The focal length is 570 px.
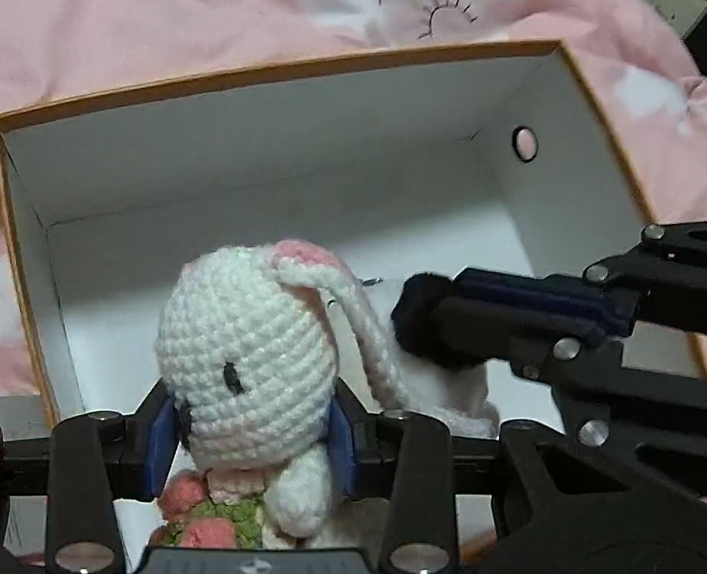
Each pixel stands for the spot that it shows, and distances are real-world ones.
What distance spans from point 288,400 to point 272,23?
0.33 metres

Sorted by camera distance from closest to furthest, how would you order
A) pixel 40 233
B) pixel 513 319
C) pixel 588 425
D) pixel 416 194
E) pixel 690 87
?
pixel 588 425
pixel 513 319
pixel 40 233
pixel 416 194
pixel 690 87

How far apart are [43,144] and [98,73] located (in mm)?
110

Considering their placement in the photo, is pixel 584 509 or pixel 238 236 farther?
pixel 238 236

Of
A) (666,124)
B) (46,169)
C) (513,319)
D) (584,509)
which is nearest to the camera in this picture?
(584,509)

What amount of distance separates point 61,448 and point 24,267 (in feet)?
0.44

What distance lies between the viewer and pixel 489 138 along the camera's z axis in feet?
1.24

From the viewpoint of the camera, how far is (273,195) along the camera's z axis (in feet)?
1.11

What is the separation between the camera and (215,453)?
0.13 meters

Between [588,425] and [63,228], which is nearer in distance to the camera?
[588,425]

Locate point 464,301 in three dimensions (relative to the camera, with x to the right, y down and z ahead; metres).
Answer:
(0.034, 0.005, 0.175)

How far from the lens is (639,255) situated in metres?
0.16

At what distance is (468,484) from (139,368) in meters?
0.22

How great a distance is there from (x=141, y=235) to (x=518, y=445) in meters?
0.26

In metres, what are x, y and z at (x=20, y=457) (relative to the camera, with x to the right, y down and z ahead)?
(-0.057, 0.031, 0.086)

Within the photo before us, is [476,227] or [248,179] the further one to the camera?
[476,227]

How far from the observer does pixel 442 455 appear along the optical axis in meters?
0.10

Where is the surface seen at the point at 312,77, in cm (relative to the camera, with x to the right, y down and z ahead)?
(-1.6, -9.3, 24.4)

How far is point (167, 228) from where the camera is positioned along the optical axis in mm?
310

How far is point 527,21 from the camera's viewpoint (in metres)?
0.49

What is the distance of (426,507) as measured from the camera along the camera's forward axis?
0.08 m

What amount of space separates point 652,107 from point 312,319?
0.48m

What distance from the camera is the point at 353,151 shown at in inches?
13.53
